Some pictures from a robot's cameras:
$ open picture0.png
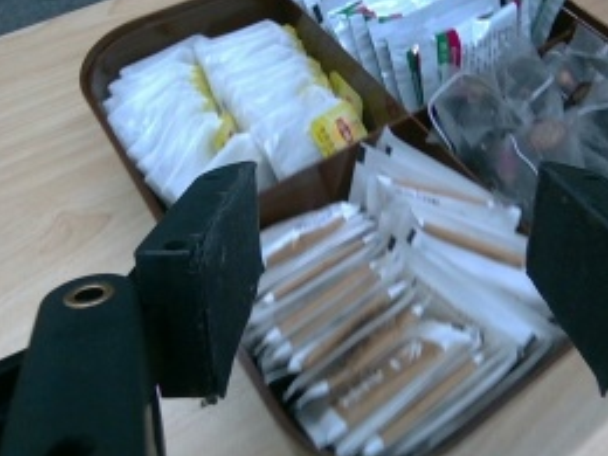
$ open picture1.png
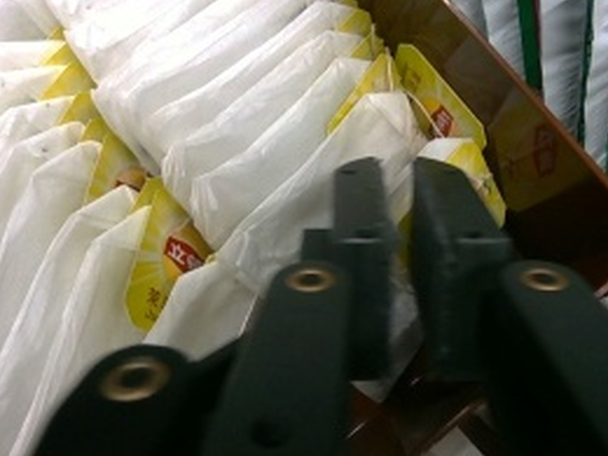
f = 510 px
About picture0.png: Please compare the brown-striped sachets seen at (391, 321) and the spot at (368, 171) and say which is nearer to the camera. brown-striped sachets seen at (391, 321)
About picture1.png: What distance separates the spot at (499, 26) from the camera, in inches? 4.2
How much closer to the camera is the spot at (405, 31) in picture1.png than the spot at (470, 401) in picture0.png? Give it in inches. 2.5
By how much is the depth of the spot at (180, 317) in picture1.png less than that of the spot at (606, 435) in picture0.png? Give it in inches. 4.3
